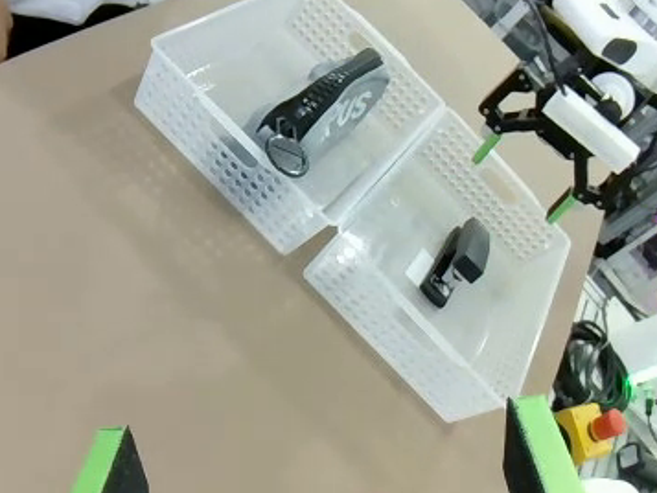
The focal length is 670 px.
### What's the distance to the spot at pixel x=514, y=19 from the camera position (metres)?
2.407

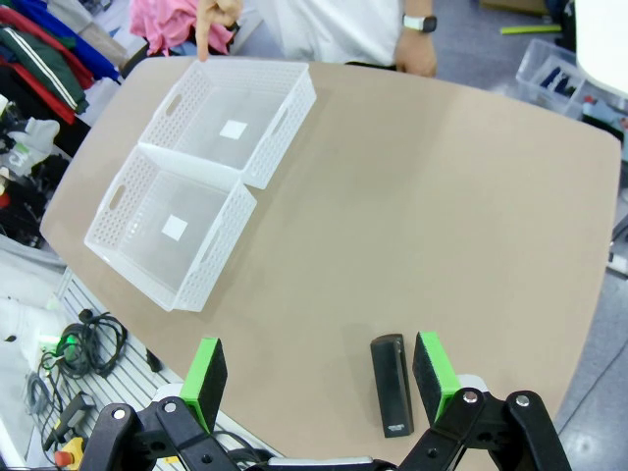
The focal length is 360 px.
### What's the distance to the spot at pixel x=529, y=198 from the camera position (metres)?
0.407

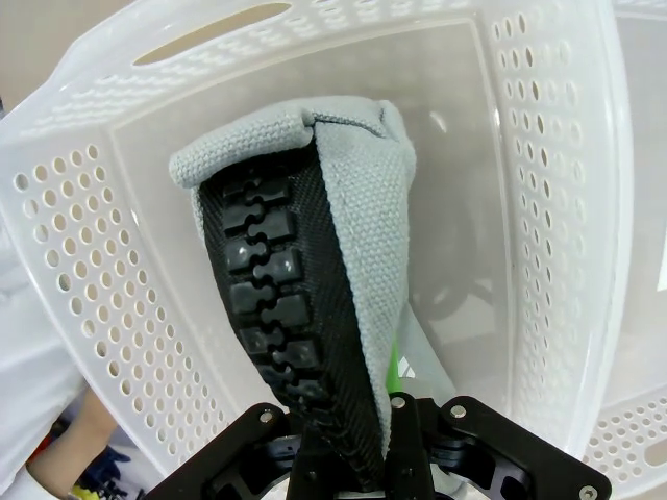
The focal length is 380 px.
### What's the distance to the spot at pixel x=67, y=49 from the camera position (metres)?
0.145

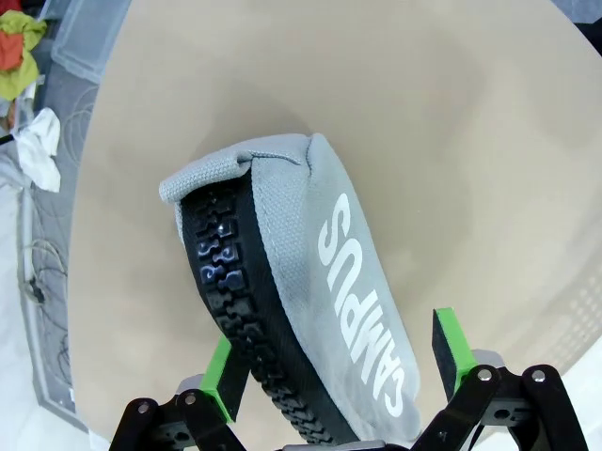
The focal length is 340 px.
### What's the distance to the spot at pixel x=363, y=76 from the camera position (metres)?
0.147

